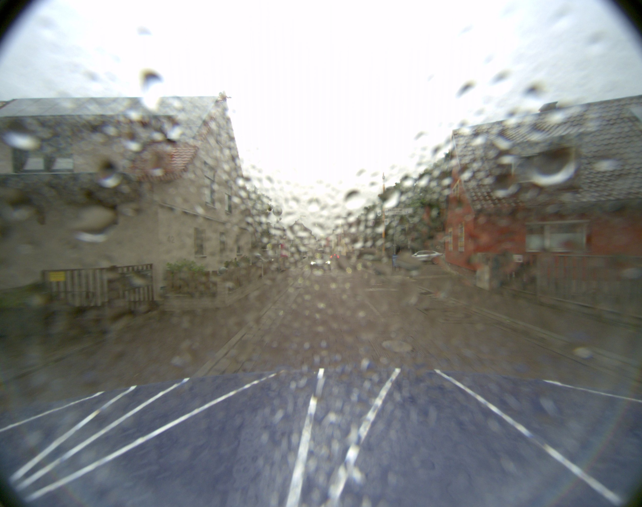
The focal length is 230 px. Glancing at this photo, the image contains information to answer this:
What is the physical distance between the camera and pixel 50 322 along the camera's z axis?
4.58 meters

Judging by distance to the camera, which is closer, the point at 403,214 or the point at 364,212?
the point at 403,214

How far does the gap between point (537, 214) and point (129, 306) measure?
12521mm

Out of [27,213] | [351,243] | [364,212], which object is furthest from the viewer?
[351,243]

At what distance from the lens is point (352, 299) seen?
8.34m

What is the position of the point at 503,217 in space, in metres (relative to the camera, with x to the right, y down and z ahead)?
(6.40, -1.36, 7.96)

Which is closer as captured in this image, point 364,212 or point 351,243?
point 364,212

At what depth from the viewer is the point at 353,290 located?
10238 millimetres

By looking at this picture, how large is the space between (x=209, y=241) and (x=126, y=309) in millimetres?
3978

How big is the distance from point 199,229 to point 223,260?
2259 mm

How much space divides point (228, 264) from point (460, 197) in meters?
11.7

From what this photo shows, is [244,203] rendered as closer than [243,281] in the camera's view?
No

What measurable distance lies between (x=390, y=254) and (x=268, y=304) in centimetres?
4571

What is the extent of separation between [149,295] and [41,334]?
71.4 inches

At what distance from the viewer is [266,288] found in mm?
10164

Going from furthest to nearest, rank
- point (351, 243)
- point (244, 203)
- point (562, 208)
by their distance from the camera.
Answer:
1. point (351, 243)
2. point (244, 203)
3. point (562, 208)

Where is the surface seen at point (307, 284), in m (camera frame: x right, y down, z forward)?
(-0.77, 1.52, 11.95)

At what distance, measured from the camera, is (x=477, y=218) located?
8.40 m

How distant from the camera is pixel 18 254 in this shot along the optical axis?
5.76 meters

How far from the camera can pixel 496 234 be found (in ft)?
27.9

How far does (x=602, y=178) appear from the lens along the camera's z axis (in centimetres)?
794

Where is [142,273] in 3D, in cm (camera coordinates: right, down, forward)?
(-441, 42, 554)

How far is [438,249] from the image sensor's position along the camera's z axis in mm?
30053
